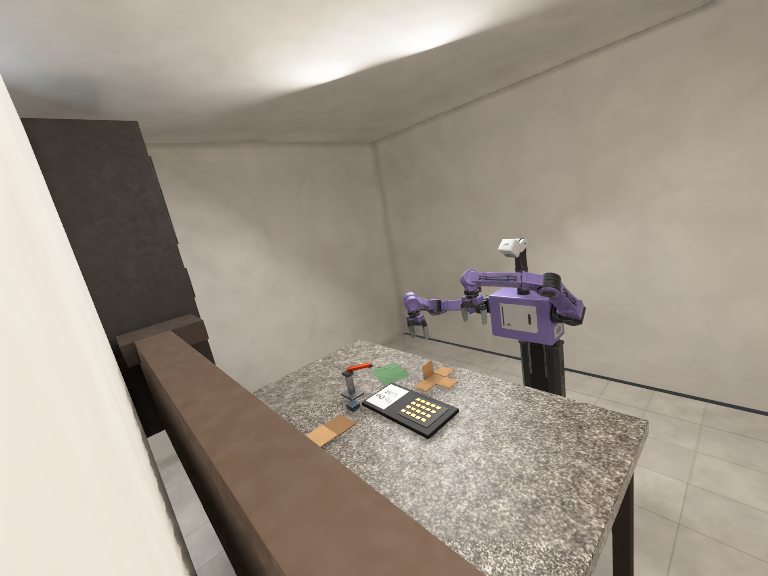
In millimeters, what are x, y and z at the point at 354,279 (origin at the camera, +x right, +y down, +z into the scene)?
(-359, -104, 4059)

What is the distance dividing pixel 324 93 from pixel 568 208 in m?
2.088

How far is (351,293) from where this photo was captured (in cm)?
404.1

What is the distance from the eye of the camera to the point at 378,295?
4336 millimetres

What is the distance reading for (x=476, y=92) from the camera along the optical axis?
284.2 centimetres

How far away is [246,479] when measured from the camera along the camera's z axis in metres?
0.521

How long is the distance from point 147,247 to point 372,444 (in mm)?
1434

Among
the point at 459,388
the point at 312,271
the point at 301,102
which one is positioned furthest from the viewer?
the point at 312,271

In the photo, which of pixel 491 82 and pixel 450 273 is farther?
pixel 450 273

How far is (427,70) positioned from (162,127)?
1.860m

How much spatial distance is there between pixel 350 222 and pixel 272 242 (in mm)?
1007

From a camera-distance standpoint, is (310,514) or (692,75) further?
(692,75)

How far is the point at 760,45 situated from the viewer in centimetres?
182.3

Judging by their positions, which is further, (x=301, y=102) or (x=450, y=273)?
(x=450, y=273)

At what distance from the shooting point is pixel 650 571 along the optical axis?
58.17 inches

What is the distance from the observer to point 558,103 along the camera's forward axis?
2584mm

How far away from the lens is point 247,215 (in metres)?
3.164

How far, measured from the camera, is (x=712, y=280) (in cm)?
223.3

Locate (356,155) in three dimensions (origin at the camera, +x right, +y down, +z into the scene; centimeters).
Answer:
(-32.8, -157.9, 397.1)

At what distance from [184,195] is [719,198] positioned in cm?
386.8

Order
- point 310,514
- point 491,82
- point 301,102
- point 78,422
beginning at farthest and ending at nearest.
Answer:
1. point 491,82
2. point 301,102
3. point 310,514
4. point 78,422

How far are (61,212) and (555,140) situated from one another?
3148 millimetres

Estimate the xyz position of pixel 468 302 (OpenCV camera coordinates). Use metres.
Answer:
(0.395, 0.068, 1.558)
